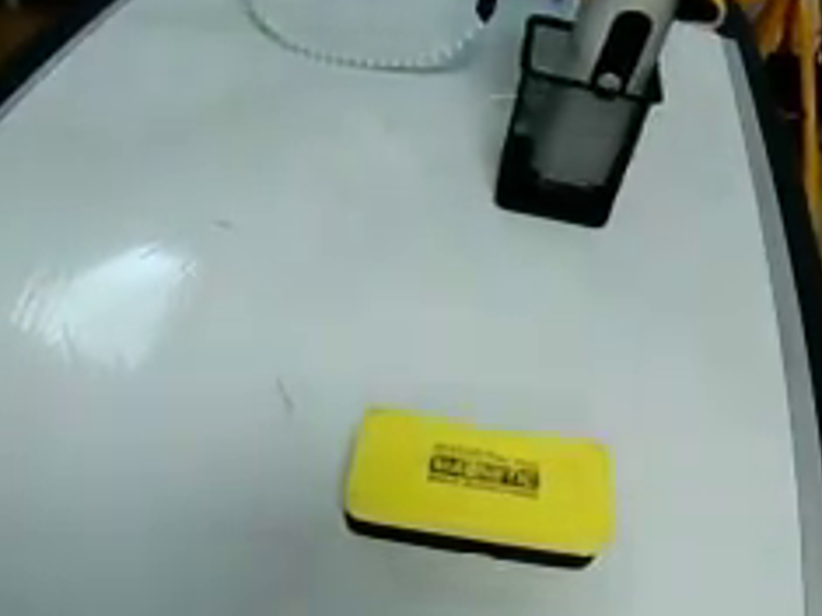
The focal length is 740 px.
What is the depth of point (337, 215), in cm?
41.7
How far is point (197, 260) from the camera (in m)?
0.38
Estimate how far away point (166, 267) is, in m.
0.37
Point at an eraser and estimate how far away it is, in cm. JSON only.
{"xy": [477, 491], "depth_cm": 29.7}
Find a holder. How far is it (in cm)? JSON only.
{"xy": [578, 131], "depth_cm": 38.8}
